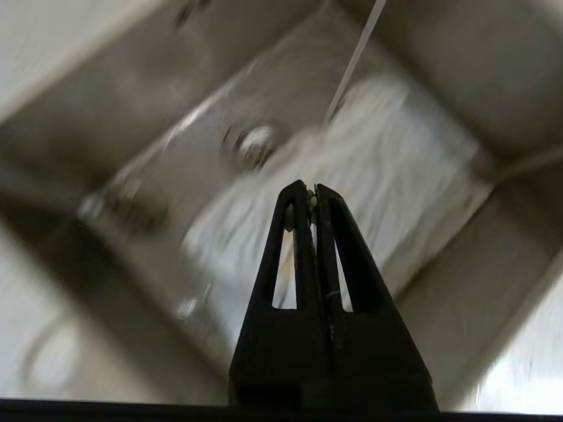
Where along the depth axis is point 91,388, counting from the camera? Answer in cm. roughly 26.0 cm
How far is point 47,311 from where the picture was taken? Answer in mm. roughly 265 mm
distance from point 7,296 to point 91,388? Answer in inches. roughly 3.5 in
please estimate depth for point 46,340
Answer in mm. roughly 261 mm
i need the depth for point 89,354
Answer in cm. roughly 26.4 cm
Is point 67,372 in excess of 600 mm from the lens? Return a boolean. false
